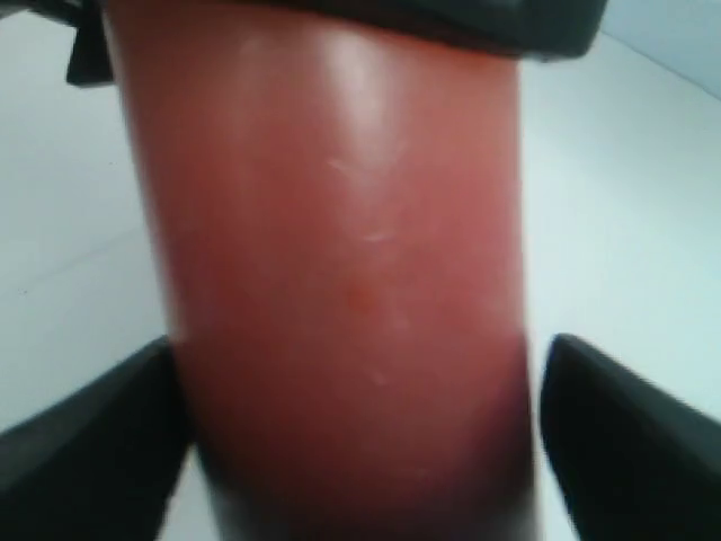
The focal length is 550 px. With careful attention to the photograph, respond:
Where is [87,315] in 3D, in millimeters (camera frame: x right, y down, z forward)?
(-156, 39, 322)

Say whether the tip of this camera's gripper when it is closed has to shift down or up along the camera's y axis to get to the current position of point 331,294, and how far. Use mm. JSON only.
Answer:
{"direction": "up", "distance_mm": 27}

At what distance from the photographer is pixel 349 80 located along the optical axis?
0.073 meters

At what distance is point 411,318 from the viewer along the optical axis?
8.2 centimetres

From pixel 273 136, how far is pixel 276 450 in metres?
0.047

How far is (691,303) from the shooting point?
329 millimetres

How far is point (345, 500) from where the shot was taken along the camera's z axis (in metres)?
0.086

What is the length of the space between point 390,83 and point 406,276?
0.089ft

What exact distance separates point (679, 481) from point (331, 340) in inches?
1.83

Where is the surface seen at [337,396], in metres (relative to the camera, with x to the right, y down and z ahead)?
(-0.003, 0.022, 0.081)

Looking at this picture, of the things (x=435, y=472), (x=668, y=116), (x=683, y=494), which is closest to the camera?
(x=683, y=494)

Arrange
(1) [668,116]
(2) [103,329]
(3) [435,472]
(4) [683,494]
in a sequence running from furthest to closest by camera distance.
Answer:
(1) [668,116] → (2) [103,329] → (3) [435,472] → (4) [683,494]

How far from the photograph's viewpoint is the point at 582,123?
418 millimetres

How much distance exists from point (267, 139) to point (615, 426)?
6.6cm

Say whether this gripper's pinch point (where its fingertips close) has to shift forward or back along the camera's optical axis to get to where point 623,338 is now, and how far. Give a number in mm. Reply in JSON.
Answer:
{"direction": "forward", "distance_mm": 196}

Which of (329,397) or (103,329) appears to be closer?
(329,397)

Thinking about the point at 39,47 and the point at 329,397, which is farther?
the point at 39,47

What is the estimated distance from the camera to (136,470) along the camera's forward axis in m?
0.087

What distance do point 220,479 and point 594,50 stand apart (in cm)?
47.7

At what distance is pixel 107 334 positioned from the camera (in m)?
0.315

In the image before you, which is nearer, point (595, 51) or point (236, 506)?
point (236, 506)

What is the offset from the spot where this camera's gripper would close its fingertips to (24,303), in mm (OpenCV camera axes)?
(-196, -1, 205)

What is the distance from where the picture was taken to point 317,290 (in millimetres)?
78

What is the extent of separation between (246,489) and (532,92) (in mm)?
411

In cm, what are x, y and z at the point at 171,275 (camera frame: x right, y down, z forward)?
(-3.0, 0.5, 8.8)

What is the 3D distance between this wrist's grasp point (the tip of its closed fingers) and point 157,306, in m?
0.238

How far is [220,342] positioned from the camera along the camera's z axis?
0.085 m
